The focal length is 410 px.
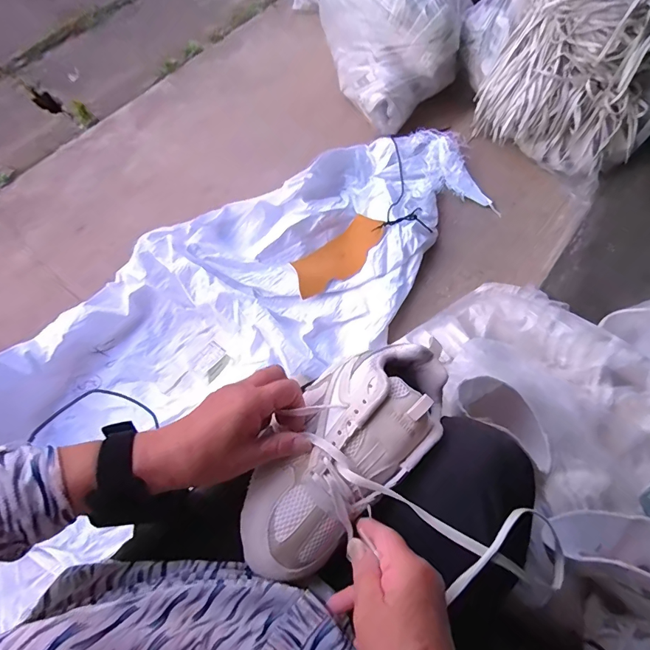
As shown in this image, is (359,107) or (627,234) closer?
(627,234)

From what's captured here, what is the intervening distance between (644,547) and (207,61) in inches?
60.91

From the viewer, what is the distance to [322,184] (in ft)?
3.147

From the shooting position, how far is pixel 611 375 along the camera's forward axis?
0.587 meters

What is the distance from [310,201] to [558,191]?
0.622 metres

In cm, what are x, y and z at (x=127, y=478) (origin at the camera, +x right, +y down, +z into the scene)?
(-14.0, 11.1, 31.3)

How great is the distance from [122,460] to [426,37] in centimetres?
107.4

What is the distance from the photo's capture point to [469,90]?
109.2 cm

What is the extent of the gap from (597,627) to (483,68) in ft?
3.671

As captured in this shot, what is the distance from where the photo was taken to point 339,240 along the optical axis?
0.930 meters

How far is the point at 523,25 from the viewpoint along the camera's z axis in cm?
93.3

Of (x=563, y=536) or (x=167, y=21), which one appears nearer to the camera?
(x=563, y=536)

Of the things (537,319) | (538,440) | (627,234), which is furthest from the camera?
(627,234)

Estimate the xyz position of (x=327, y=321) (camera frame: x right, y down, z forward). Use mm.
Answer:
(11, -7, 833)

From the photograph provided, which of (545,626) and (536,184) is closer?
(545,626)

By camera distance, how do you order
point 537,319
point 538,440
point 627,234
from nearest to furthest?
point 538,440 < point 537,319 < point 627,234

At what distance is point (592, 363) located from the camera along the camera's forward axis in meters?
0.611

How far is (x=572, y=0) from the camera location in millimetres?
841

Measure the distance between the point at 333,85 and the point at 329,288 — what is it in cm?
66.3

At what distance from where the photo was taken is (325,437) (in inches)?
14.14

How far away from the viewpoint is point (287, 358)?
31.53 inches

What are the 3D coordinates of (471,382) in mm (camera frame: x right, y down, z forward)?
(188, 74, 513)

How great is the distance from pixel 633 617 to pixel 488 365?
0.352 metres
